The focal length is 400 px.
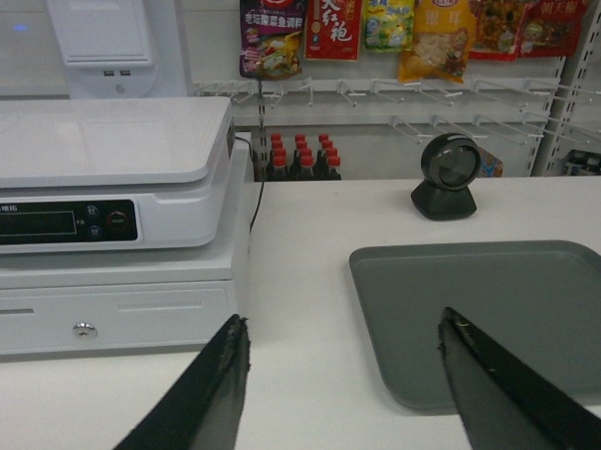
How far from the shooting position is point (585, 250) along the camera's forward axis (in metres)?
0.553

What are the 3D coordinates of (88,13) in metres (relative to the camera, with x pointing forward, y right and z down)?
(0.550, -0.288, -0.288)

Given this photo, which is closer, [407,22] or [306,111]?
[407,22]

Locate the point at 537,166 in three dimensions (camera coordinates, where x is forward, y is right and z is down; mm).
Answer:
(1347, 802, -199)

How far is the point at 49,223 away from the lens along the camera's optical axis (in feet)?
1.096

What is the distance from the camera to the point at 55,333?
385mm

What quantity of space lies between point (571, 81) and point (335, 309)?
1.199 meters

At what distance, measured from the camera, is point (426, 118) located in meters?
1.226

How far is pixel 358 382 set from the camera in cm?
38.1

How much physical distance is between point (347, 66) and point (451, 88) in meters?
0.315

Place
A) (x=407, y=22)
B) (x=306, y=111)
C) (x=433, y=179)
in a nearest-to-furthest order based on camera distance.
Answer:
(x=433, y=179), (x=407, y=22), (x=306, y=111)

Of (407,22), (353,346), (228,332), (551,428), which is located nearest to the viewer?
(551,428)

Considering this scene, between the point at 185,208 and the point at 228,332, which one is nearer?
the point at 228,332

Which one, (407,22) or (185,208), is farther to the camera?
(407,22)

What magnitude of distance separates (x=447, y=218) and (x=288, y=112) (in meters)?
0.689

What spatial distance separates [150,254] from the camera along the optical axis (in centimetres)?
37.7

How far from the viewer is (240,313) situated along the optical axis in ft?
1.327

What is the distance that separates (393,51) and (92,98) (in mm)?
793

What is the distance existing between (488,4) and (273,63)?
0.584m

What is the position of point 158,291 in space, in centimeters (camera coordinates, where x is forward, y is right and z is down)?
(37.1, -13.1, 6.2)

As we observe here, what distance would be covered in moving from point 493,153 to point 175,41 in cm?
107.2

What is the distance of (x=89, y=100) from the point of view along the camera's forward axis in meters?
0.568

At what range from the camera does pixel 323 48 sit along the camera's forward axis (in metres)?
1.092
